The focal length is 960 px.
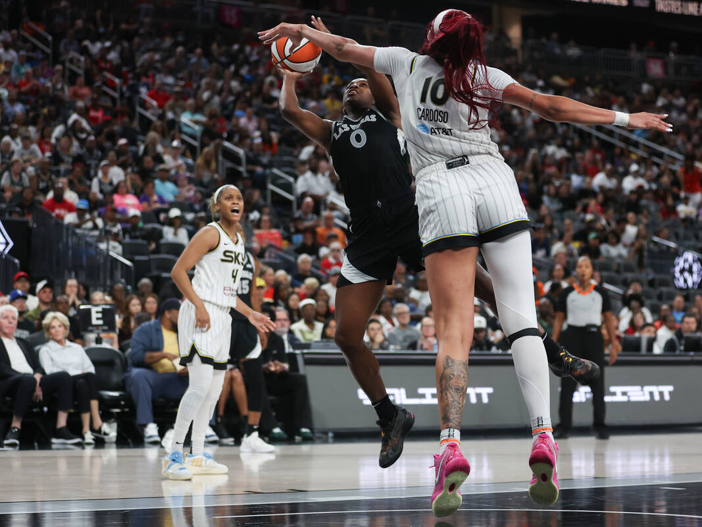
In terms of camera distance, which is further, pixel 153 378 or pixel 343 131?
pixel 153 378

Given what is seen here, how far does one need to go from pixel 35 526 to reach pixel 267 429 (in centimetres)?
646

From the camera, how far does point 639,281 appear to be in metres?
17.9

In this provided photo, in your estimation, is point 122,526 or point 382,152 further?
point 382,152

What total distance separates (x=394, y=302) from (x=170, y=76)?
8901 millimetres

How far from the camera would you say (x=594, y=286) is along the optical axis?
36.9 ft

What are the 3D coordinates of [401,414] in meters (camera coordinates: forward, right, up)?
(5.48, 0.29, -0.86)

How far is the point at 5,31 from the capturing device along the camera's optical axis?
64.2 feet

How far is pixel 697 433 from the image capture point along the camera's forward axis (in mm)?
11751

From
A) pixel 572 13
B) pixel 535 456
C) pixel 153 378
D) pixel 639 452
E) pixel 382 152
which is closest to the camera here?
pixel 535 456

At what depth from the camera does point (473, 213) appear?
13.6 feet

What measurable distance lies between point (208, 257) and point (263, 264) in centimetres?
705

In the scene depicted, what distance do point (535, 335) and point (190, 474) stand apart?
10.4ft

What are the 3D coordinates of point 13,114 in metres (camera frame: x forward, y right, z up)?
(16.96, -5.96, 2.63)

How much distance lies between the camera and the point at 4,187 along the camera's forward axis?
560 inches

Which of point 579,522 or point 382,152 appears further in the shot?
point 382,152

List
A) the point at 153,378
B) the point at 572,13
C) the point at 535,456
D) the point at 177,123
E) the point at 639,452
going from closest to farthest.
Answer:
the point at 535,456, the point at 639,452, the point at 153,378, the point at 177,123, the point at 572,13

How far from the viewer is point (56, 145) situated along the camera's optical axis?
16.3 meters

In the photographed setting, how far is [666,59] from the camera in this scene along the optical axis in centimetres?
3020

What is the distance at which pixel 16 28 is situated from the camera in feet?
70.7

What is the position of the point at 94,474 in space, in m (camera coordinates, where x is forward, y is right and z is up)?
(6.73, -1.80, -1.48)

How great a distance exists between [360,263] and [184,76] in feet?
52.2

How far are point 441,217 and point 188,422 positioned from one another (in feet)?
11.2
